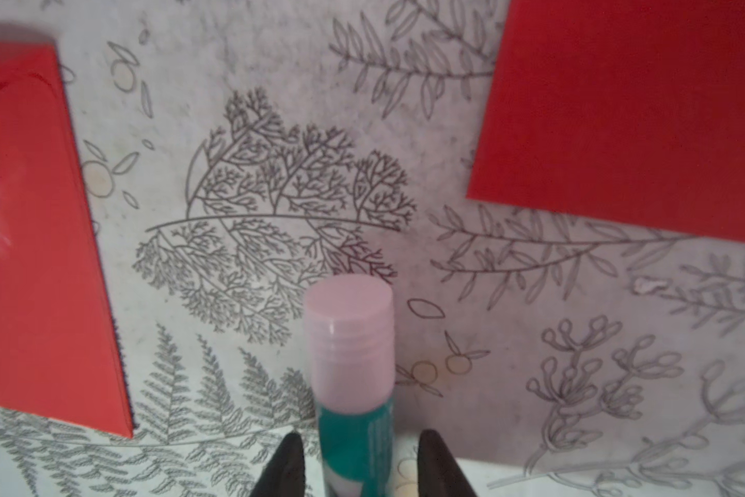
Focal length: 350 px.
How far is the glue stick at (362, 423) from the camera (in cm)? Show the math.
True span: about 1.8 cm
Opposite edges: (318, 425), (392, 422)
Span in the image = sqrt((392 - 318)^2 + (425 - 422)^2) = 74 px
Depth = focal length * true span / span in the image = 350 * 1.8 / 74 = 8.5 cm
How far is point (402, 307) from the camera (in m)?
0.093
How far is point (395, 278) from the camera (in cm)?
9.1
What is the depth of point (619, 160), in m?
0.076
